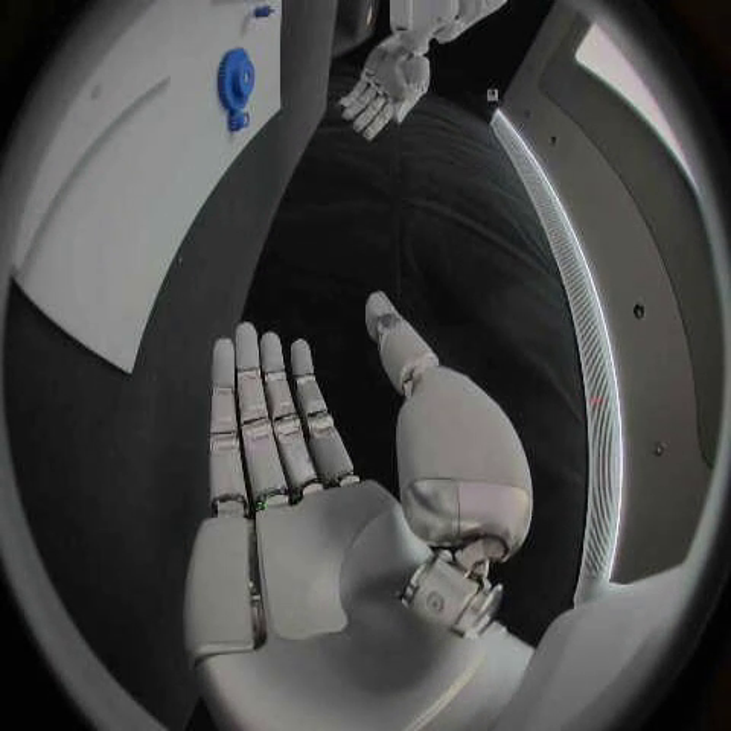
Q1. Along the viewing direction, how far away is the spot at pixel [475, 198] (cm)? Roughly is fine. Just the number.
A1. 99

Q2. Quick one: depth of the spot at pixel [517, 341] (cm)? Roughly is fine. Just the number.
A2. 75

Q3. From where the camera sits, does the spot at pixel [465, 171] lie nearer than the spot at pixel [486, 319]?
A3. no

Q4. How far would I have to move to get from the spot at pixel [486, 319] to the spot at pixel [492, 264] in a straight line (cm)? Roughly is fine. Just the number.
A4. 29

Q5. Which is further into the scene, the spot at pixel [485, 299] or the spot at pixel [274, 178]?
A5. spot at pixel [485, 299]

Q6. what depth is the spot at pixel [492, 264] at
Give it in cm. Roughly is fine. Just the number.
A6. 84

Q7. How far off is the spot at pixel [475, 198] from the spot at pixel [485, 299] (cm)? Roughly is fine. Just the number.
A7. 65

